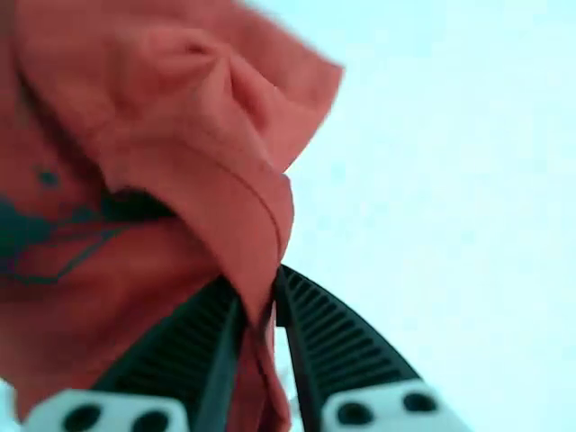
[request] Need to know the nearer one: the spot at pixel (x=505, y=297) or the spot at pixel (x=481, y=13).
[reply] spot at pixel (x=481, y=13)
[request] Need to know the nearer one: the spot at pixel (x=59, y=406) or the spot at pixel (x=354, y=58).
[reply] spot at pixel (x=59, y=406)
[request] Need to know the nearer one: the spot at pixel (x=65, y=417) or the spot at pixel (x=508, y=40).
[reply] spot at pixel (x=65, y=417)
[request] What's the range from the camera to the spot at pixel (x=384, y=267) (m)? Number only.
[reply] 0.208
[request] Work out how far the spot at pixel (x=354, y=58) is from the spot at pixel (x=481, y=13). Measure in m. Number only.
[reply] 0.054
